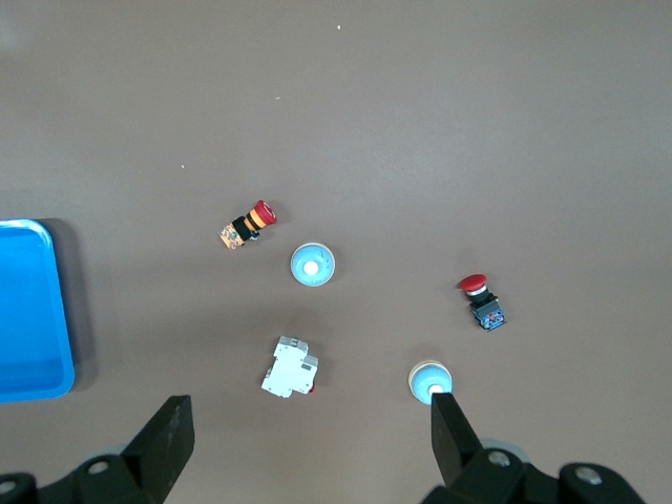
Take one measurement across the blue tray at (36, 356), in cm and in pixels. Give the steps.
Actual size ≈ 25.8 cm
Edge pixels: (37, 223), (37, 398)
Size in the image = 398 - 223 = 175 px
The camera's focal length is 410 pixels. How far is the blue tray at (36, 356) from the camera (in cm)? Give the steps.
Distance from the camera = focal length × actual size / size in the image = 410 × 25.8 / 175 = 60.4 cm
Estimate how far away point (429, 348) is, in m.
0.62
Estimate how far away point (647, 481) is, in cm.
64.6
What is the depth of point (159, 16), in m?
0.56
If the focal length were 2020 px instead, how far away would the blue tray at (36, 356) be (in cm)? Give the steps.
Distance from the camera = focal length × actual size / size in the image = 2020 × 25.8 / 175 = 297.8 cm
